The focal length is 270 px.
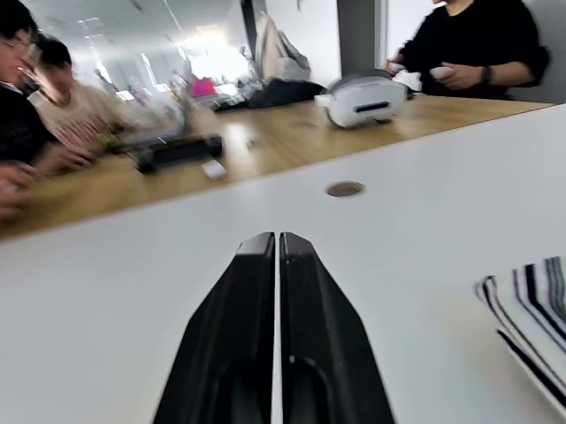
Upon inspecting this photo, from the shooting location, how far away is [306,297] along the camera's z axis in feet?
0.205

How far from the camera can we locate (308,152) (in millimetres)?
545

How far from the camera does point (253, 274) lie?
0.069 m

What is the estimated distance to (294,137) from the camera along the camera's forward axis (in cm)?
67.1

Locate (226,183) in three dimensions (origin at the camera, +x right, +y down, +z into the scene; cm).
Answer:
(-10.2, -7.8, 46.6)

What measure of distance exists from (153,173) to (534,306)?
63.3 centimetres

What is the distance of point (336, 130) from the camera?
0.666 metres

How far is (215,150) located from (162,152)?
0.118 m

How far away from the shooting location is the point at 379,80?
0.602 meters

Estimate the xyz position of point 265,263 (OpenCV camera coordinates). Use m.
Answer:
(-0.005, 0.010, 0.073)

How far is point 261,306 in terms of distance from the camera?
0.061 meters

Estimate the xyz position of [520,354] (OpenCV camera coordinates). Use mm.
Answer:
(121, 65, 136)

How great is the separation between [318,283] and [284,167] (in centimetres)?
44.0

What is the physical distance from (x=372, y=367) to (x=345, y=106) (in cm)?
63.4

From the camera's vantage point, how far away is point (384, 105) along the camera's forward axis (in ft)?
1.972

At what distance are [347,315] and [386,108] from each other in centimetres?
64.9

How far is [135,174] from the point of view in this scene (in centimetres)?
60.2
